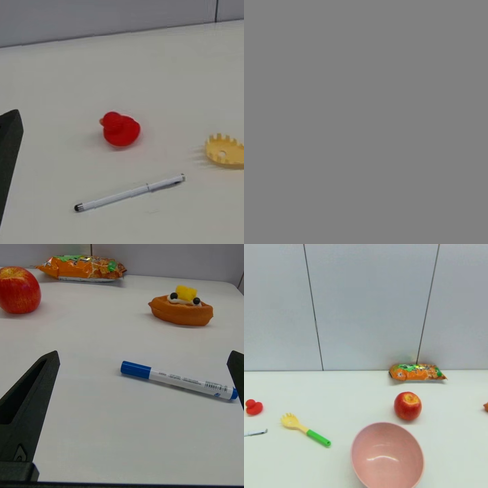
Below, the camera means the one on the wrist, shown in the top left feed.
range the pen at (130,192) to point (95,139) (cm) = 10.1
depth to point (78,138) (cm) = 51.5
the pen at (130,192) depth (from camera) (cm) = 44.5
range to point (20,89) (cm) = 59.3
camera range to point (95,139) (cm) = 50.9
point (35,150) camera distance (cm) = 51.1
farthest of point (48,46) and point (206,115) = point (48,46)
